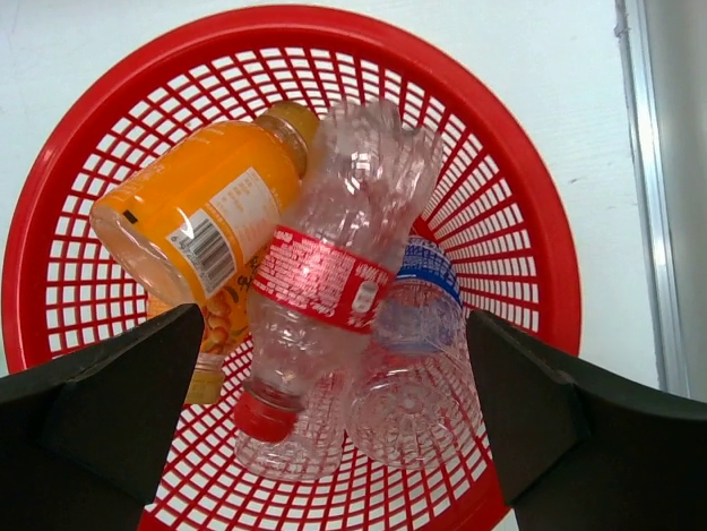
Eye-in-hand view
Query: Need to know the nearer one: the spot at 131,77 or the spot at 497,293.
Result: the spot at 131,77
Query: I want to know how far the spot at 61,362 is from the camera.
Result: 9.4 cm
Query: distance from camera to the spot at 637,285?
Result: 37.0 cm
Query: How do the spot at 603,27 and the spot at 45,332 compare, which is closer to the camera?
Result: the spot at 45,332
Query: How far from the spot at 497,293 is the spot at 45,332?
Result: 22.4 cm
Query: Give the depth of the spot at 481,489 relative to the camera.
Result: 18.6 cm
